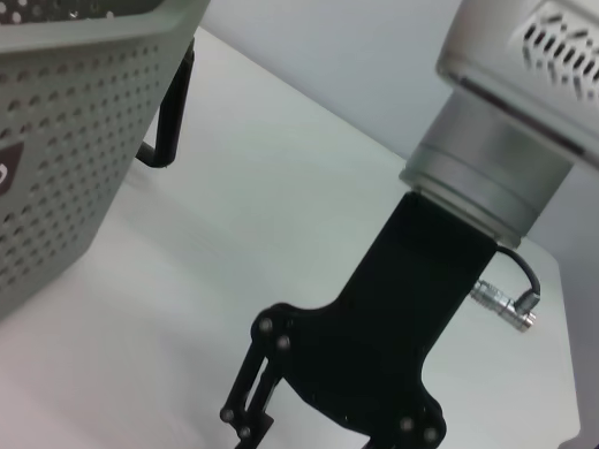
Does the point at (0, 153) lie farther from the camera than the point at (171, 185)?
no

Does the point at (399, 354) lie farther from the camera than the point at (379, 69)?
no

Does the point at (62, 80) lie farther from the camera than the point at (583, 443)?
no

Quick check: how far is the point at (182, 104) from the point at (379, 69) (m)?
~0.449 m

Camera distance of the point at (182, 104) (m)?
~0.464 m

